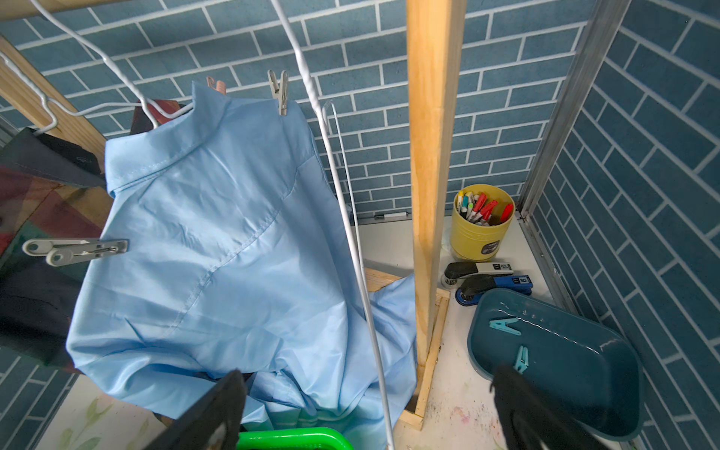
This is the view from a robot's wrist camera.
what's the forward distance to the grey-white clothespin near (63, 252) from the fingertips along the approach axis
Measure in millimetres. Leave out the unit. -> 103
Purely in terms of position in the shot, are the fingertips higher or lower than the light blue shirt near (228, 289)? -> lower
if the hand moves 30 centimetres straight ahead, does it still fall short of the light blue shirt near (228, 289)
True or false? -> false
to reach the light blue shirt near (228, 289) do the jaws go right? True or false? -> false
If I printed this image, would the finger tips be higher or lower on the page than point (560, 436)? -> higher
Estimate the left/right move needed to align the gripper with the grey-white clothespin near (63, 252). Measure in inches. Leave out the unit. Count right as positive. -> -9.1
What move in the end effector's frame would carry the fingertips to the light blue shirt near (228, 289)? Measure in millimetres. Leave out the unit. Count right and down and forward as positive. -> (-183, 128, 208)
